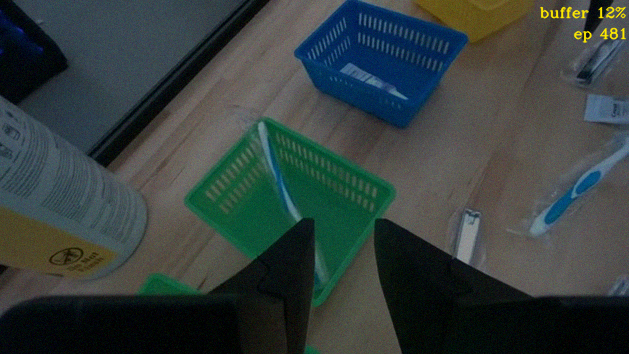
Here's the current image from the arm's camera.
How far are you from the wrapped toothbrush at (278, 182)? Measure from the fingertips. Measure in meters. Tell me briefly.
Looks like 0.185 m.
